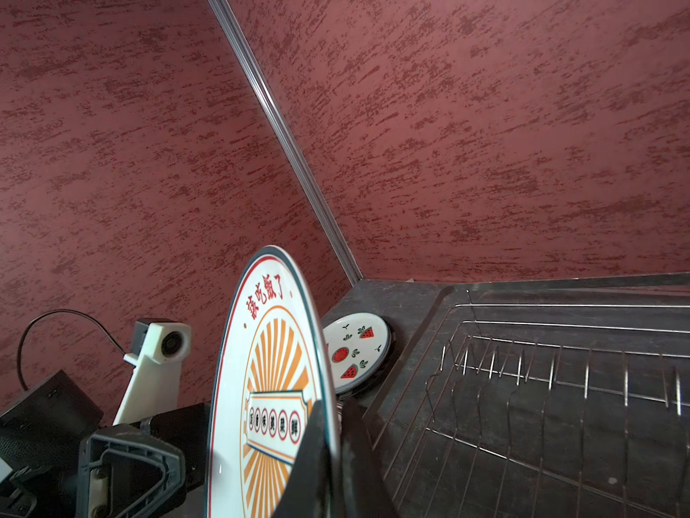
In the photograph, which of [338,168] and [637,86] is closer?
[637,86]

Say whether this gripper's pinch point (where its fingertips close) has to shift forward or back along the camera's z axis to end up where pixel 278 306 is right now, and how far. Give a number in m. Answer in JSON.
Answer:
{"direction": "forward", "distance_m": 0.056}

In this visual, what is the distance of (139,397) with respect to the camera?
0.25m

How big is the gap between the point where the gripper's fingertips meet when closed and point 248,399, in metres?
0.10

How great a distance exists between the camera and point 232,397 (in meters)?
0.20

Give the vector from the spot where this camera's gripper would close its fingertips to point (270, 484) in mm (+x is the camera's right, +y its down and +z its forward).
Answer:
(-28, 48, 38)

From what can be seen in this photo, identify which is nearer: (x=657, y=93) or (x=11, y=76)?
(x=657, y=93)

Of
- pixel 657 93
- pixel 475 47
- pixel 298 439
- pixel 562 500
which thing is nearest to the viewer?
pixel 298 439

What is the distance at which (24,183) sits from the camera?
0.53 meters

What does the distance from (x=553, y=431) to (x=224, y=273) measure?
27.97 inches

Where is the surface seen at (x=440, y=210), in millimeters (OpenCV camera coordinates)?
(208, -100, 648)

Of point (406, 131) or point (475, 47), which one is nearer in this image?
point (475, 47)

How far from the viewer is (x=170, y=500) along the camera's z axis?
20.2 cm

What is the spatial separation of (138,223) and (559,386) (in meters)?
0.83

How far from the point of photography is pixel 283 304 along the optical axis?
0.472 feet

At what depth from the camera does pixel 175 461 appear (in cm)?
18.7

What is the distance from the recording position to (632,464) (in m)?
0.30

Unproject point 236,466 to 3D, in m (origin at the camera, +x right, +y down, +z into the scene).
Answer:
(-0.067, 0.119, 0.177)

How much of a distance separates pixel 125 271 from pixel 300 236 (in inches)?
17.94

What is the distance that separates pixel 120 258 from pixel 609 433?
2.799 feet

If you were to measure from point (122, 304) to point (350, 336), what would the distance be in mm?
512

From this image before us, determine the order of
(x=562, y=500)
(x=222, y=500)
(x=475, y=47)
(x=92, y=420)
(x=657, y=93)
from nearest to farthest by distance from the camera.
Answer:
(x=222, y=500) → (x=92, y=420) → (x=562, y=500) → (x=657, y=93) → (x=475, y=47)

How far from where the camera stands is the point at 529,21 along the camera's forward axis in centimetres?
38.8

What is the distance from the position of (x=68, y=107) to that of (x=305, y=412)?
809 millimetres

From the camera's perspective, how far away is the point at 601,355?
403 millimetres

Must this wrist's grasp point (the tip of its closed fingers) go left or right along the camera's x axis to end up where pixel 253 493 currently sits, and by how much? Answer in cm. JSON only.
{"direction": "left", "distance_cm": 4.2}

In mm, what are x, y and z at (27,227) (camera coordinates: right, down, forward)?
(-622, -57, 534)
